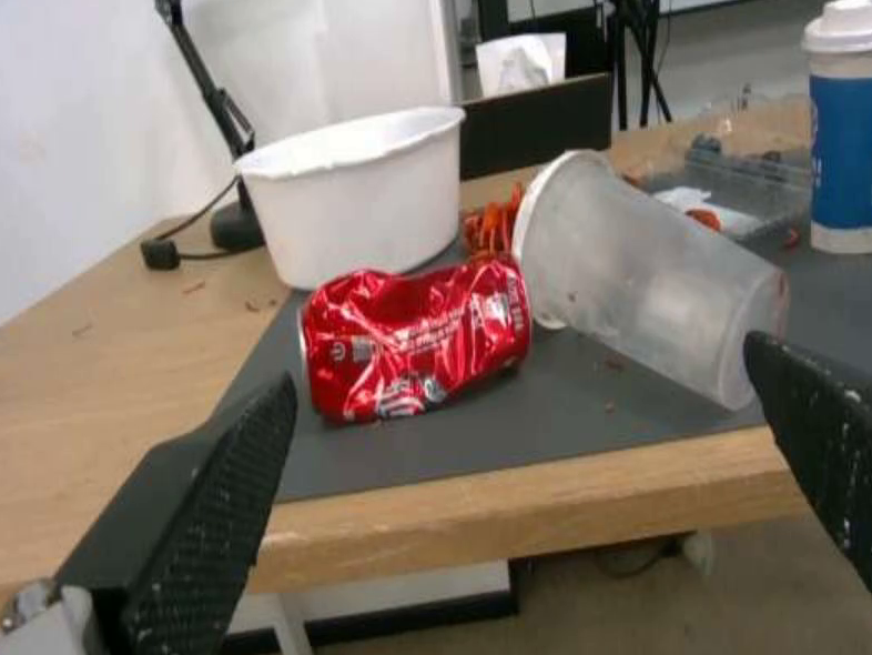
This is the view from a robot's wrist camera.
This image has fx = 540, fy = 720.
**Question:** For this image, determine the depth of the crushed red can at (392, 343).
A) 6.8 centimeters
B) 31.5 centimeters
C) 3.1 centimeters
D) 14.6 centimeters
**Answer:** B

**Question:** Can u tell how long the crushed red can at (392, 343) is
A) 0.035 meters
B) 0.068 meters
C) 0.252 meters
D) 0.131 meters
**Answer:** D

